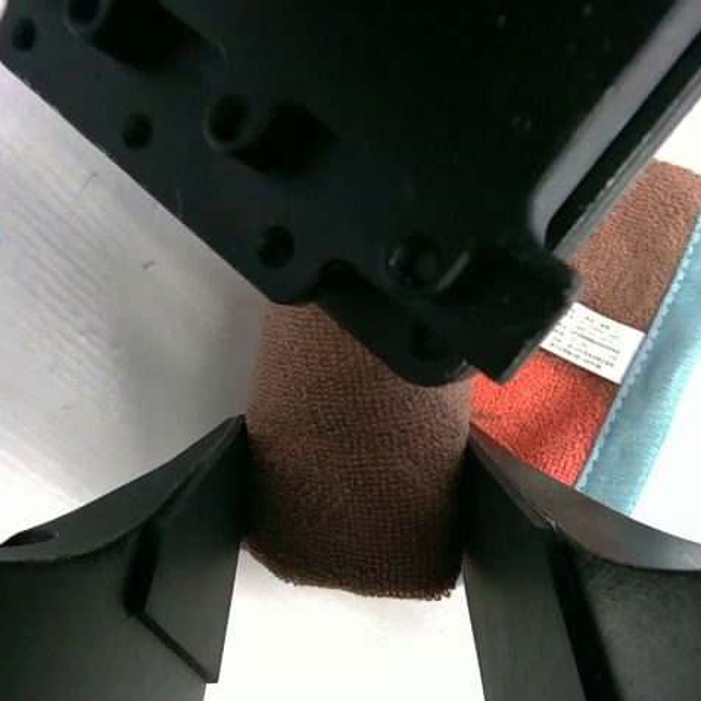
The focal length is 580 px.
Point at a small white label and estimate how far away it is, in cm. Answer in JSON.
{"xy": [588, 339], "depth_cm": 14.8}
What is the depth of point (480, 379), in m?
0.155
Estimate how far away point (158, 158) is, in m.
0.057
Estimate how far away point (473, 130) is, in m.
0.039
